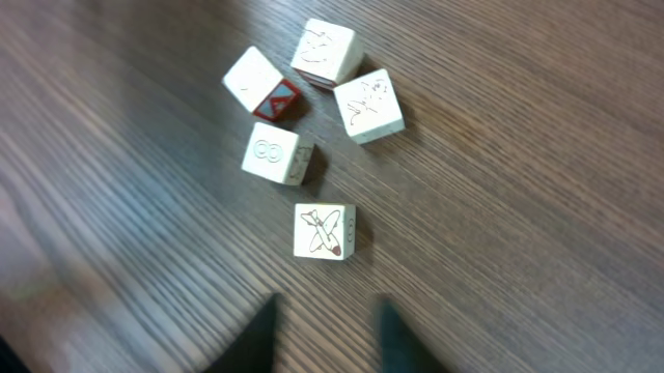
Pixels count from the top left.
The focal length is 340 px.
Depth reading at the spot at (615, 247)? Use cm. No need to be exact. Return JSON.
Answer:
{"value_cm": 17}
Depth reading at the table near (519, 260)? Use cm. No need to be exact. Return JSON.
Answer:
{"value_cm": 19}
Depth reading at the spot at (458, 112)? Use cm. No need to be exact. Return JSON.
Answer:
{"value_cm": 20}
